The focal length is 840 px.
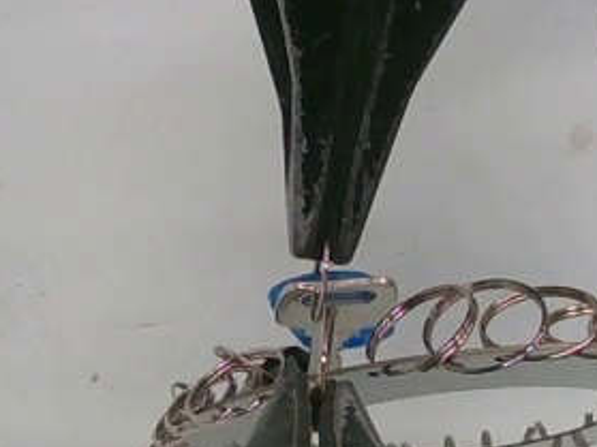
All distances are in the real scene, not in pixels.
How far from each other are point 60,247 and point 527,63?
0.25 meters

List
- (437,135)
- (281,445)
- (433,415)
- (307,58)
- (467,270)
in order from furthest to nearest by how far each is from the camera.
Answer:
1. (437,135)
2. (467,270)
3. (433,415)
4. (307,58)
5. (281,445)

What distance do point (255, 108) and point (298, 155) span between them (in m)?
0.31

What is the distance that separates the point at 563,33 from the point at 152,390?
26.6 cm

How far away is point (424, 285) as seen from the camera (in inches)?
14.86

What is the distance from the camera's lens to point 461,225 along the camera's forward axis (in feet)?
1.27

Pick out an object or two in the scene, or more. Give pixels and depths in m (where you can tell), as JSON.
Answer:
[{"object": "blue-tagged key", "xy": [330, 298], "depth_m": 0.164}, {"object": "keyring", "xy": [533, 326]}]

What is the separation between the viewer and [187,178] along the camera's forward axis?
1.427ft

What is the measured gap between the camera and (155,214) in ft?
1.41

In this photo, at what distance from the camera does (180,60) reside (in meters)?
0.47

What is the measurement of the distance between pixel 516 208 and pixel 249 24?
184 mm

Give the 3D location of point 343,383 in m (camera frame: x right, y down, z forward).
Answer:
(0.007, 0.027, 0.137)

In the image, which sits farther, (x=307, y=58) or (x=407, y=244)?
(x=407, y=244)

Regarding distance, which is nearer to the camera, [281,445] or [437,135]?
[281,445]

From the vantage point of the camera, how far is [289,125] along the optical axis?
5.66 inches

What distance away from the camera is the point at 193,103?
1.496 feet

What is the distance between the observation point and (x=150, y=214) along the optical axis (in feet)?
1.42

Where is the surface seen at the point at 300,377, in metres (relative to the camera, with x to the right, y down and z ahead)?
(0.000, 0.026, 0.142)
